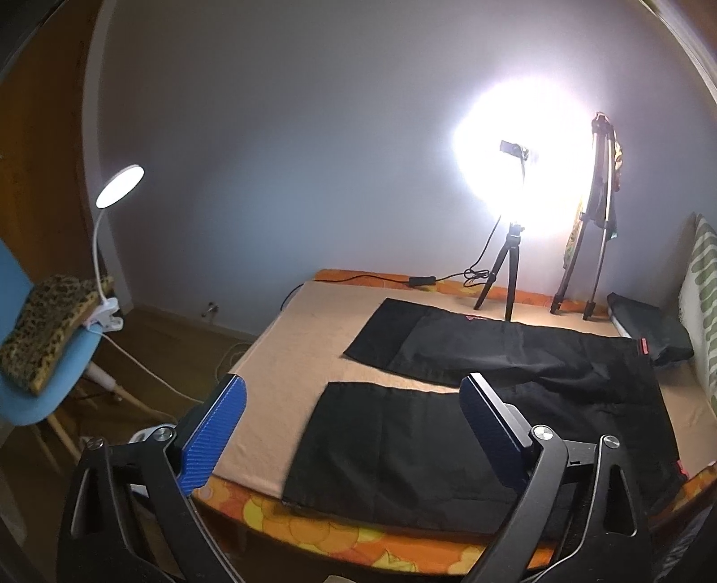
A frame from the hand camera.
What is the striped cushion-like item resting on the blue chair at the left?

The item on the blue chair is not striped; it has a leopard-like spotted pattern.

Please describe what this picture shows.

A gripper with blue-padded fingers is held before a tan-covered bed on which black trousers are laid out, with tripods and a bright light by the wall and a blue chair with a clip-on lamp to the left.

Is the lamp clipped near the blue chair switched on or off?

Switched on

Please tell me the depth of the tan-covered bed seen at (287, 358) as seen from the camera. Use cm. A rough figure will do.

44

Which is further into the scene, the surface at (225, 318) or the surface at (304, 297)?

surface at (225, 318)

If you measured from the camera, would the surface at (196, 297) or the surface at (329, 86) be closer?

surface at (329, 86)

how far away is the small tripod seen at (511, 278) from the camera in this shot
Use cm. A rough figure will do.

49

